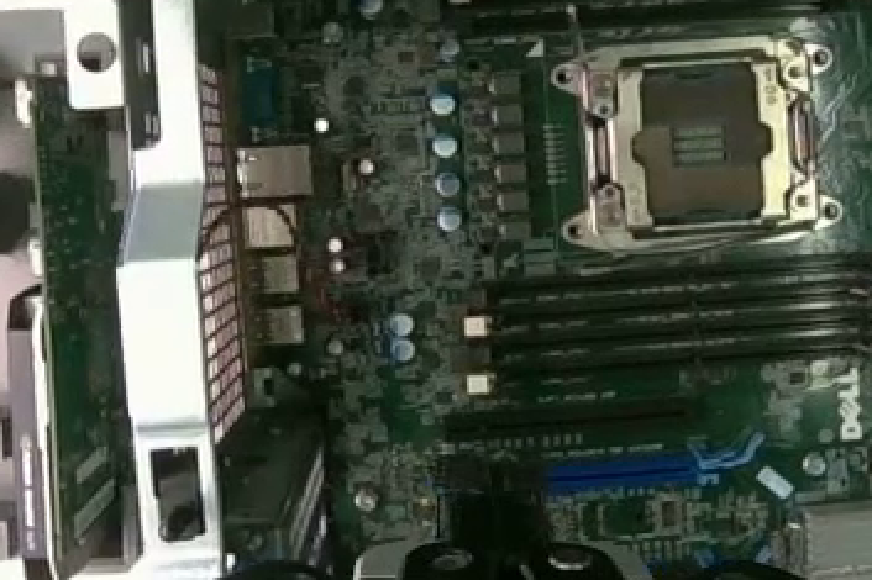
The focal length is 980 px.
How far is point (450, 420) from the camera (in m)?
0.351
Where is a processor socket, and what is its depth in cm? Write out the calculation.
Pixel: (700, 146)
Edge pixels: (587, 152), (813, 136)
Size in the image = √((813 − 587)² + (152 − 136)²) = 227 px
Physical size ≈ 8.3 cm
Distance = focal length × physical size ÷ size in the image = 980 × 8.3 ÷ 227 = 35.8 cm
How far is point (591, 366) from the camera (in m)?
0.354
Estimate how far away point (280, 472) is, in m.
0.286
